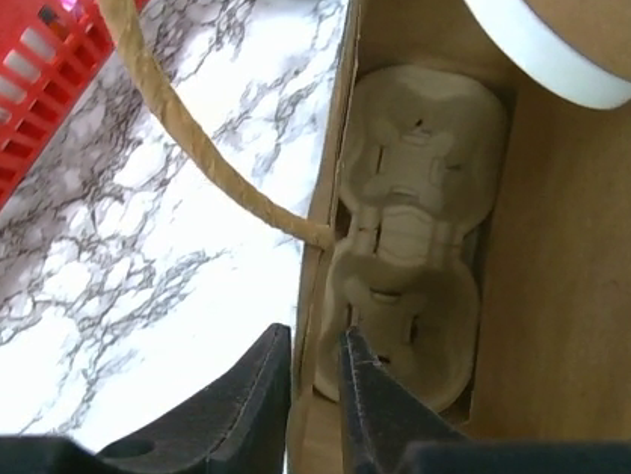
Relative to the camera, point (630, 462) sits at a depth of 1.3 in.
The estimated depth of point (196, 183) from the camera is 16.4 in.
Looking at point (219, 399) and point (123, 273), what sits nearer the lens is point (219, 399).
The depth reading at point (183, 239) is 16.2 in.
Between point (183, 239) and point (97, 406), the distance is 5.0 in.
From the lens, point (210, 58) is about 16.7 in away.
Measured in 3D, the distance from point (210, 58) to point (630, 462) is 16.8 in.
